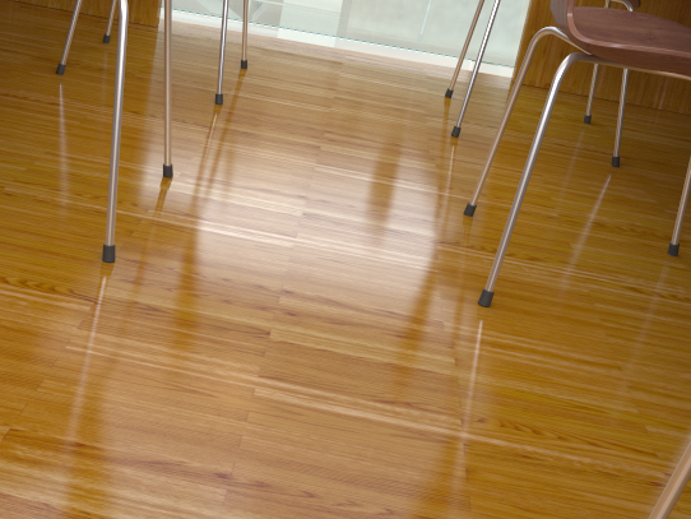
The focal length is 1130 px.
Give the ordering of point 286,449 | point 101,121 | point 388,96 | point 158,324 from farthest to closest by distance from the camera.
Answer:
point 388,96 > point 101,121 > point 158,324 > point 286,449

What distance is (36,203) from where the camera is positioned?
169 centimetres

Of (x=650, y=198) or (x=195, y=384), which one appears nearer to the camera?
(x=195, y=384)

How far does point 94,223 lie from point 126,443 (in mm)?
595

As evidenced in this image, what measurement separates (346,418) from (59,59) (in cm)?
159

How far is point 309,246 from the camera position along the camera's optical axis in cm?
174

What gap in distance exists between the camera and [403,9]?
325 centimetres

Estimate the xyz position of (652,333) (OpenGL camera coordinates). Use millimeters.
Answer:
(438, -104, -1675)

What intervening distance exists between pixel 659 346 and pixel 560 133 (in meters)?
1.23

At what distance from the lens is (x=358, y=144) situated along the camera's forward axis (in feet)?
7.69

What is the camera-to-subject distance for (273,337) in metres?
1.42

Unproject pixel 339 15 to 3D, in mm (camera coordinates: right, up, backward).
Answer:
(-16, 707, -3252)

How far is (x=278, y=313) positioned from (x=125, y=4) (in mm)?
457

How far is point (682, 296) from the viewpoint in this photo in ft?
6.06

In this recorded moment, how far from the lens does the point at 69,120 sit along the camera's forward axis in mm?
2122

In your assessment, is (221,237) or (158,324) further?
(221,237)

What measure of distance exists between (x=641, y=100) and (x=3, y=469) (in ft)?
8.55

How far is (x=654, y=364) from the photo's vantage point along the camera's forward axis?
1574mm

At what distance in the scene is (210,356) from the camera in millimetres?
1338

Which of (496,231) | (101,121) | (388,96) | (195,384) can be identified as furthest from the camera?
(388,96)

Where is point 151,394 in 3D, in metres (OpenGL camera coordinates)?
(-0.21, -0.15, -1.23)

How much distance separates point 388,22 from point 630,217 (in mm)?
1286
